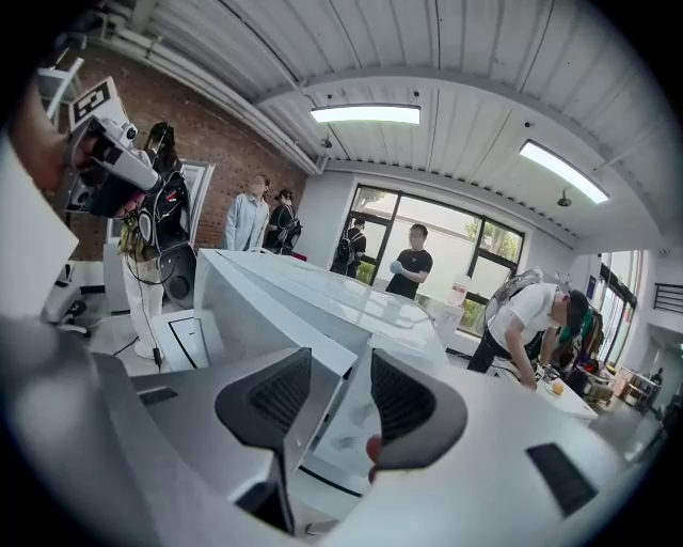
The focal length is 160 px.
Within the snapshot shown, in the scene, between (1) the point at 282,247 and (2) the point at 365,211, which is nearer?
(1) the point at 282,247

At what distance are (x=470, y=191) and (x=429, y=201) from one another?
78.8cm

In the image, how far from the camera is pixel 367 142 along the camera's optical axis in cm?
221.5

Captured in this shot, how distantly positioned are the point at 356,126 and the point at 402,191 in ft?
5.102

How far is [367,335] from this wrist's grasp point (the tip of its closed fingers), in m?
0.061

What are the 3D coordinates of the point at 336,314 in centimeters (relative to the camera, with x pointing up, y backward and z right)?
(-4.6, -16.4, -0.5)

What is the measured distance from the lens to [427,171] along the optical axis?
2.414 metres

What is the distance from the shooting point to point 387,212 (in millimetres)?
3111

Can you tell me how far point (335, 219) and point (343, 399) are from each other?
3.354 m

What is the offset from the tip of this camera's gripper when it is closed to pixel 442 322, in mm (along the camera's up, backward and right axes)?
(-752, -2097, 1567)

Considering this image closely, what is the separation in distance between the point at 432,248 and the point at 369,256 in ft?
4.111

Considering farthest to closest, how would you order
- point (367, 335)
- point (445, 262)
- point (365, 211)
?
1. point (365, 211)
2. point (445, 262)
3. point (367, 335)

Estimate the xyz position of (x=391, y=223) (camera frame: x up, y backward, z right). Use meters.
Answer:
(0.923, -3.072, 0.985)

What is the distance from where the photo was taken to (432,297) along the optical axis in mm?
2869

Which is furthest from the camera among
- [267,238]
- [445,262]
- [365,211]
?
[365,211]

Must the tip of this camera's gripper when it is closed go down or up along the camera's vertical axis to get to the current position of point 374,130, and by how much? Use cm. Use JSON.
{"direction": "up", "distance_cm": 207.3}

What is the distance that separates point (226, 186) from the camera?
1.952m

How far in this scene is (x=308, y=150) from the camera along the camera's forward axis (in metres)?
2.877

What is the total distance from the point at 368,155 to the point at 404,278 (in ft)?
7.772

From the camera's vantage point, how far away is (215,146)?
1.532 metres

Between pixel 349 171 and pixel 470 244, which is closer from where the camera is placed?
pixel 470 244

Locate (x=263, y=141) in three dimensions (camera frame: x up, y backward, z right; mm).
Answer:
(2134, -2103, -1303)

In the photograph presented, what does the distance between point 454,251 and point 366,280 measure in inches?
71.42

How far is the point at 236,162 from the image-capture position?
1.914 metres

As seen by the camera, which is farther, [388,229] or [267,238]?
[388,229]

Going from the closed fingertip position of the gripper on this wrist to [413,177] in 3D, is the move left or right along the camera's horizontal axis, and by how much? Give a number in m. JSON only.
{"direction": "right", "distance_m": 1.300}

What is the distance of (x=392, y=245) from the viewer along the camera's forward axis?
311.2 centimetres
